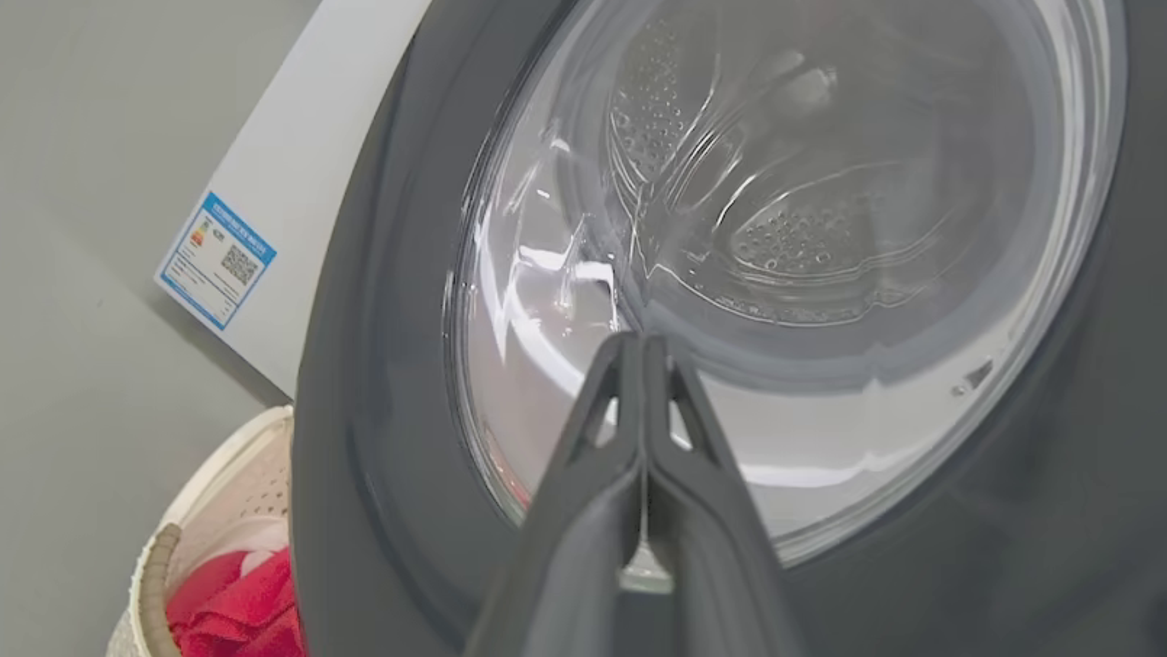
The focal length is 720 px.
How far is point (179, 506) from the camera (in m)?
0.357
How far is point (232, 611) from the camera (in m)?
0.389
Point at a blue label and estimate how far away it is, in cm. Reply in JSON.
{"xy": [216, 260], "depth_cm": 51.7}
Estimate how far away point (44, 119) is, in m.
0.597
